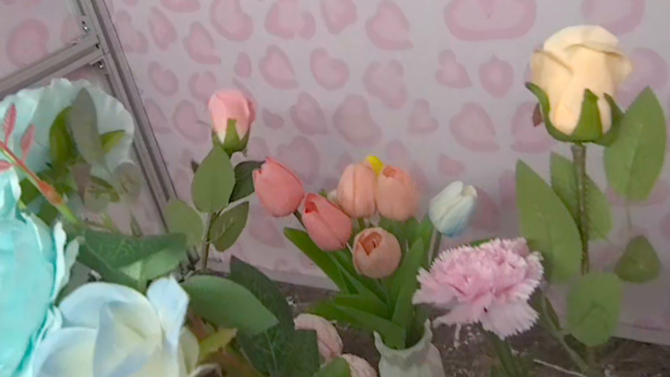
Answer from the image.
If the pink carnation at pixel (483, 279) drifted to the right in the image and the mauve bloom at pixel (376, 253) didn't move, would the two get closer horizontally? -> no
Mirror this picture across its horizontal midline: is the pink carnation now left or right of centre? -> right
